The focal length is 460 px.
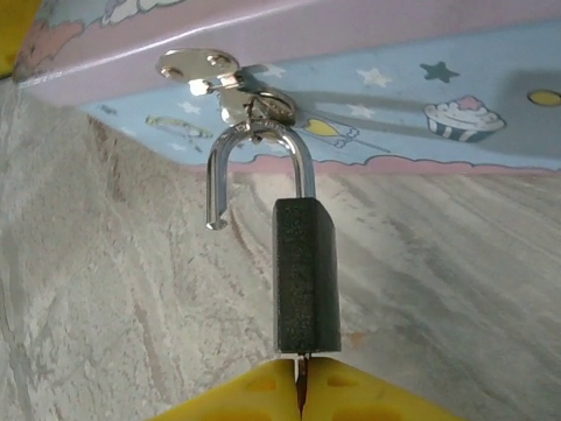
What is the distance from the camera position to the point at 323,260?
0.09 m

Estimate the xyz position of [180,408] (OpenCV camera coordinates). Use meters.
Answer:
(-0.016, 0.031, 0.072)

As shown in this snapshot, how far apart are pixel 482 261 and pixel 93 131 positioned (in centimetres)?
23.6

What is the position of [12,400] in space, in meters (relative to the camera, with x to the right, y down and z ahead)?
(-0.130, 0.092, 0.224)

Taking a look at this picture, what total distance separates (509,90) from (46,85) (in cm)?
12.5

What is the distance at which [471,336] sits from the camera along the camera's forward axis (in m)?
0.11

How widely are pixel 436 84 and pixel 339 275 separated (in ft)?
0.23

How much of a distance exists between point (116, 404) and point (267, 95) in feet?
0.45

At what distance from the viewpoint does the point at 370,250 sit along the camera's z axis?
0.13m

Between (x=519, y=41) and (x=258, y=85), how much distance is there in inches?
2.19

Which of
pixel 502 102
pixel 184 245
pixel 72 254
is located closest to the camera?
pixel 502 102

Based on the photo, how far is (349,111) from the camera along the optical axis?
0.345ft

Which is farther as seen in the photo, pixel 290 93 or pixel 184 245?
pixel 184 245

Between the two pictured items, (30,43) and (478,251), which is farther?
(30,43)

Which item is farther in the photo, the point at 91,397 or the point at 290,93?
the point at 91,397

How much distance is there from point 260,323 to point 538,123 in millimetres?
99

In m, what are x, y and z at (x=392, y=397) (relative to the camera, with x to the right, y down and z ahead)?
(0.018, 0.030, 0.073)

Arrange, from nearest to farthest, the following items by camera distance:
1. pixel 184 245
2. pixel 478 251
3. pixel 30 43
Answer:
pixel 478 251 < pixel 30 43 < pixel 184 245

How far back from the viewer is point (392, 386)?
0.251 ft

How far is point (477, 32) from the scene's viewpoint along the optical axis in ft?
0.22

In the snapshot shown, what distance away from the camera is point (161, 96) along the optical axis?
12.5 centimetres

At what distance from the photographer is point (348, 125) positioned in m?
0.11

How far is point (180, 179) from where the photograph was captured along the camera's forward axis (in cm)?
20.4
